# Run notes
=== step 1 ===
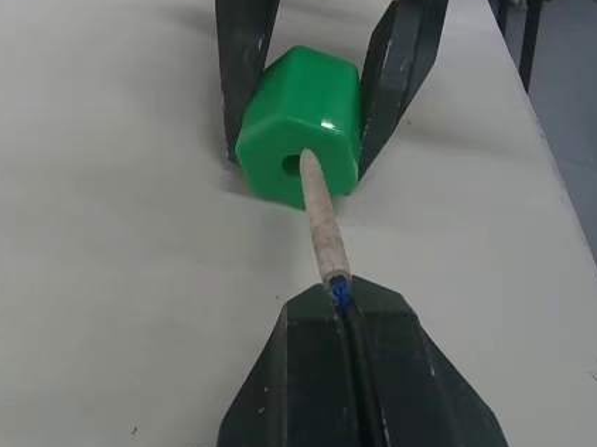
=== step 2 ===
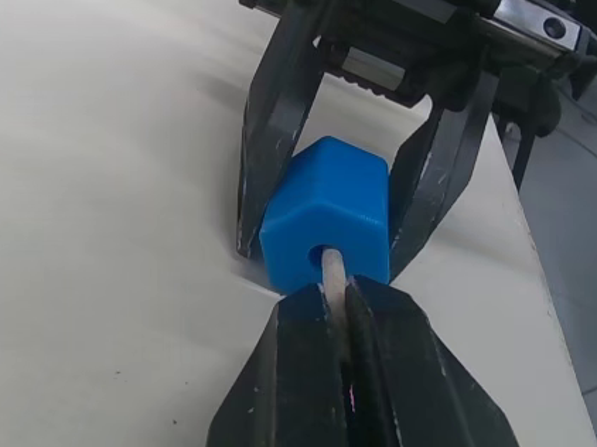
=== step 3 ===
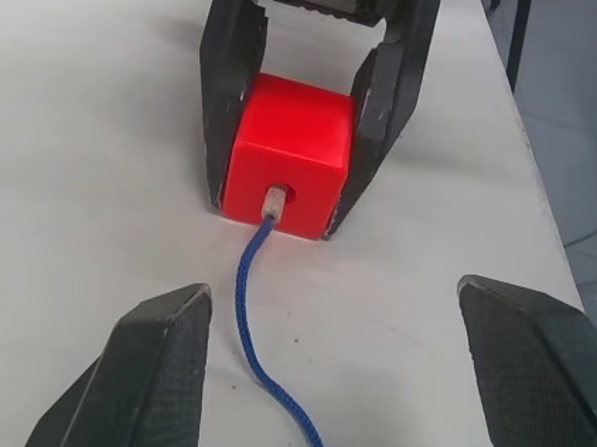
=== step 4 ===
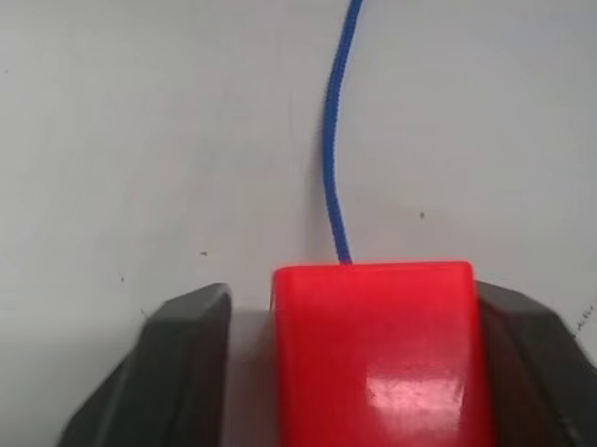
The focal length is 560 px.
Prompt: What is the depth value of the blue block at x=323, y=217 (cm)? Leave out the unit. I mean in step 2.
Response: 12

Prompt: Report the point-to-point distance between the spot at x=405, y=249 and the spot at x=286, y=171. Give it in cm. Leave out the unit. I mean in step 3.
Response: 5

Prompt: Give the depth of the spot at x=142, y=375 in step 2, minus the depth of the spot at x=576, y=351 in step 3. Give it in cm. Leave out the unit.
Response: 4

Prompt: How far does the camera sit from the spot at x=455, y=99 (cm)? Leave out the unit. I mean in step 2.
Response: 15

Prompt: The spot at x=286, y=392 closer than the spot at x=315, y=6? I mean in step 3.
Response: Yes.

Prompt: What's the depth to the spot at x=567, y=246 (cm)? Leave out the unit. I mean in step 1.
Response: 17

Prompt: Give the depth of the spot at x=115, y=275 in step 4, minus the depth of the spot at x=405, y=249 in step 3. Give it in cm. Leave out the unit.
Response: -6

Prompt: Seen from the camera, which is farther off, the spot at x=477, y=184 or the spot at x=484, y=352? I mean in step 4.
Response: spot at x=477, y=184

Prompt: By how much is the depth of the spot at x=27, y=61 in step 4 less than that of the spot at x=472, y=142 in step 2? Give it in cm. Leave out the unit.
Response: 2

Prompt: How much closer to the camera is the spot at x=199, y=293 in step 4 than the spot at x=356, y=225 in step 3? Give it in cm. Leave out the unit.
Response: 8

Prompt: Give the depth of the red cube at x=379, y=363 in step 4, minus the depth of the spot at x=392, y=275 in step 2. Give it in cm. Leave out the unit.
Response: -6

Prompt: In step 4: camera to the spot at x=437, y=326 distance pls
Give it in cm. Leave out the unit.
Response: 8

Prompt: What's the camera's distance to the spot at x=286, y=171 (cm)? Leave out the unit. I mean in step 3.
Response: 14

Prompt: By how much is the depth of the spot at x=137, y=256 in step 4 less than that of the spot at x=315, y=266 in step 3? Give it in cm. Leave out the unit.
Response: 4

